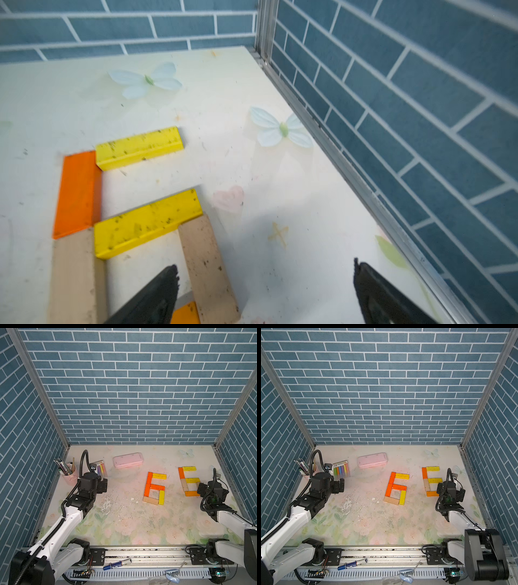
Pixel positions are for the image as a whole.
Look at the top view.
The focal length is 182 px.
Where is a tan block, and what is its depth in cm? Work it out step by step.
Pixel: (207, 266)
Endpoints: (190, 277), (224, 267)
Size in the image = sqrt((224 - 190)^2 + (277 - 267)^2) = 35 px
Real size ≈ 2.9 cm
Distance = focal length * real size / size in the image = 182 * 2.9 / 35 = 15.1 cm
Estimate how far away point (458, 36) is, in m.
0.17
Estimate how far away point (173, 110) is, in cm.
28.4
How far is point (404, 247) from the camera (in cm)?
23.3
